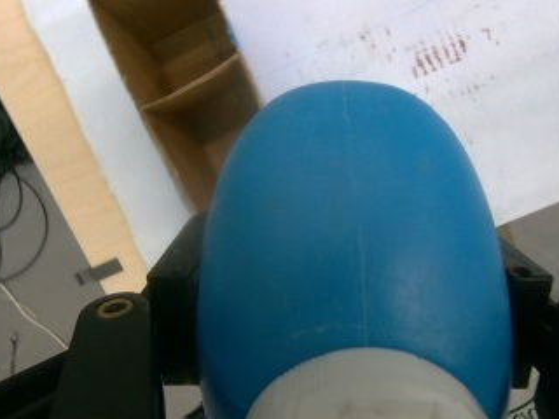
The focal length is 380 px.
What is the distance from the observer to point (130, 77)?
0.341m

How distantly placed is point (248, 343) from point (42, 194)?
4.546ft

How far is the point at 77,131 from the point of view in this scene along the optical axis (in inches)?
20.35

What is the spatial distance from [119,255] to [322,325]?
0.545 m

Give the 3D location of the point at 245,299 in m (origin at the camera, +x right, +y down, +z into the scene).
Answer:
(-0.006, 0.016, 0.069)

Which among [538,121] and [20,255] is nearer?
[538,121]

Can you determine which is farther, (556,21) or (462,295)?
(556,21)

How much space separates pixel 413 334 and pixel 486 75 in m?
0.512

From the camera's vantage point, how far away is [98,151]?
0.515 m

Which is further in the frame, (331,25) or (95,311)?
(331,25)

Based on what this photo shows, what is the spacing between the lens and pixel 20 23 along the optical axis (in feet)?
1.629

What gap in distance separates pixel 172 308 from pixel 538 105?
556mm

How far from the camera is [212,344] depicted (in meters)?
0.072

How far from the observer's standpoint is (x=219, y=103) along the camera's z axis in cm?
48.2

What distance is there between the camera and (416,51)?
469 millimetres

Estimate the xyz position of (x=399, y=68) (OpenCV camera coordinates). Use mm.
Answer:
(152, -178, 473)

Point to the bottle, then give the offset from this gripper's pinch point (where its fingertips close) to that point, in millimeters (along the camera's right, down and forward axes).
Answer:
(351, 236), offset (-1, -3, -45)

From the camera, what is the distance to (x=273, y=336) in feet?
0.212
